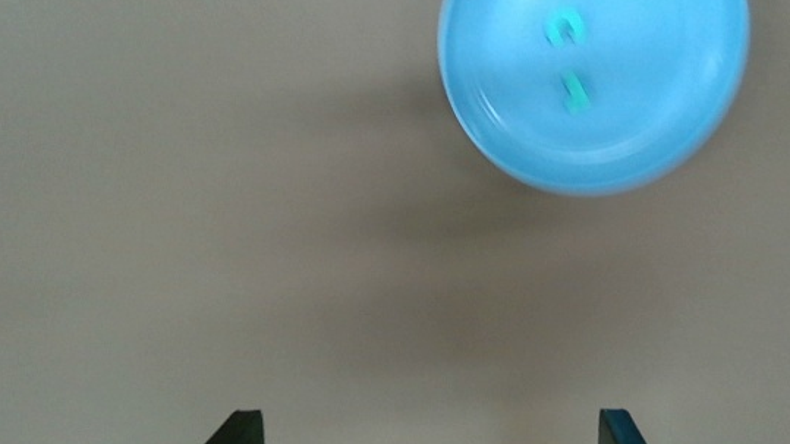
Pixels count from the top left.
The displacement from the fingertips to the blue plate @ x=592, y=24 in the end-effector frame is 9 centimetres right, 16 centimetres up and 23 centimetres forward.
